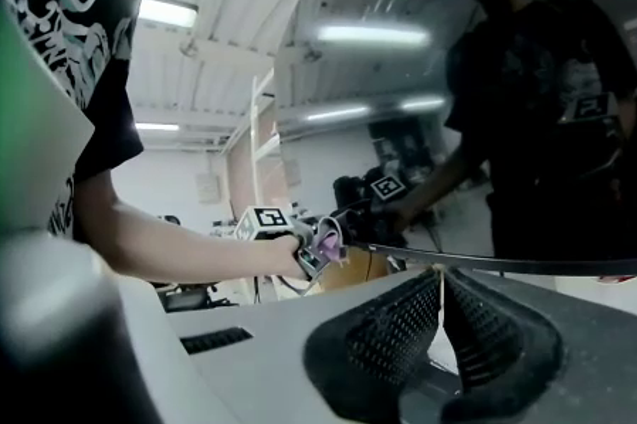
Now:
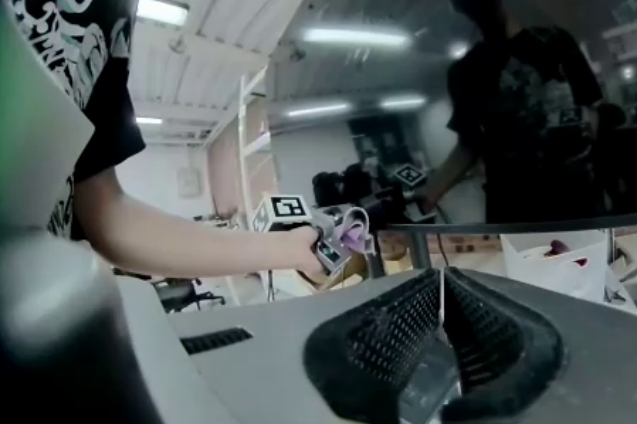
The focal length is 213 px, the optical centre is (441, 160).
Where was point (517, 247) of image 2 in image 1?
hidden
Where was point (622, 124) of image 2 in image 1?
moved
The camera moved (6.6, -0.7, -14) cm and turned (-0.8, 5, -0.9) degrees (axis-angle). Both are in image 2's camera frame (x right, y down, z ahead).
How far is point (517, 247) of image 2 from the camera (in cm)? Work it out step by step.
In image 1: hidden, so can't triangulate
Estimated depth ≈ 84.3 cm
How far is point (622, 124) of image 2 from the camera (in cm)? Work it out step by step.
In image 1: it moved, so can't triangulate
Estimated depth ≈ 17.6 cm
